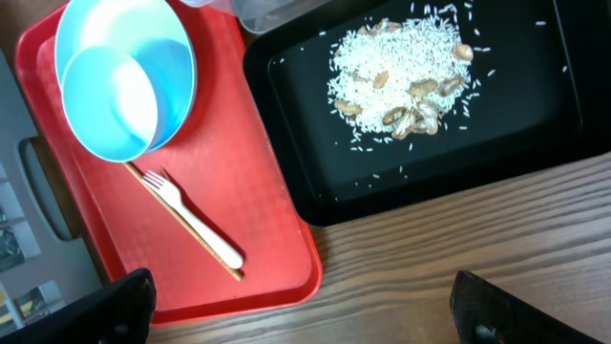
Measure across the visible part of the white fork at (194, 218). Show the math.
Actual size ≈ 16.0 cm
Endpoints: (147, 172), (241, 264)
Apparent size = √((241 − 147)² + (264 − 172)²) = 132 px
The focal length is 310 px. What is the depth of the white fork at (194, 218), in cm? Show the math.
Depth = focal length × actual size ÷ apparent size = 310 × 16.0 ÷ 132 = 37.6 cm
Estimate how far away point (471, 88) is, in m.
0.274
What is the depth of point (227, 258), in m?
0.373
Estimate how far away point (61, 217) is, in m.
0.435
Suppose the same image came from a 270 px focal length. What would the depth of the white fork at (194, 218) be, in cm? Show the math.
Depth = focal length × actual size ÷ apparent size = 270 × 16.0 ÷ 132 = 32.7 cm
